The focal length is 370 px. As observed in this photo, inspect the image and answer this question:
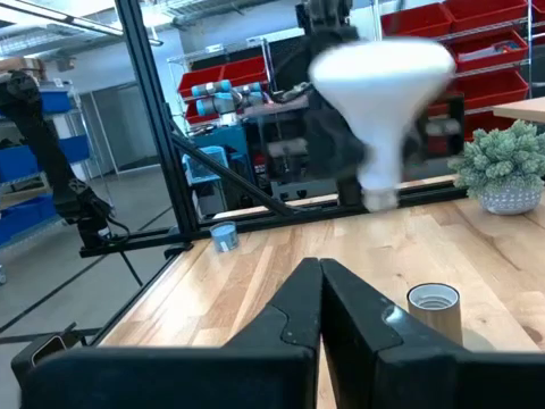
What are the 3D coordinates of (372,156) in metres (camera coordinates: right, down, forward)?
(0.067, -0.032, 0.244)

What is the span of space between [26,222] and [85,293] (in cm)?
155.8

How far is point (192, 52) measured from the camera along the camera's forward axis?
4.545 meters

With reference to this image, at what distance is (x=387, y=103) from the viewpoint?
8.79 inches

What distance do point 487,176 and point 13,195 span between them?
170.29 inches

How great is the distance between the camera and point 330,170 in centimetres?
27.1

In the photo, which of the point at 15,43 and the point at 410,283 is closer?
the point at 410,283

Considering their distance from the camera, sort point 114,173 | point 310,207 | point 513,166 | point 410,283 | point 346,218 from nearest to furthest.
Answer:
point 410,283 < point 513,166 < point 346,218 < point 310,207 < point 114,173

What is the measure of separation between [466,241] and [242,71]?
7.766 feet

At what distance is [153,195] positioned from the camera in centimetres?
393.1

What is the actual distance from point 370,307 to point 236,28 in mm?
4979

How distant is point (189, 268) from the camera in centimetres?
65.0

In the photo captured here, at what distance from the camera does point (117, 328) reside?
50.3cm

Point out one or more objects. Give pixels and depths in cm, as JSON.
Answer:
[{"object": "socket", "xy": [433, 301], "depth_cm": 28.1}]

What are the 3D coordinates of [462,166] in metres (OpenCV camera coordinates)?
(0.306, -0.061, 0.585)

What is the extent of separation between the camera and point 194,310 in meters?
0.505

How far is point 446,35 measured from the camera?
8.157ft

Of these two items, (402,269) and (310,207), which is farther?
(310,207)
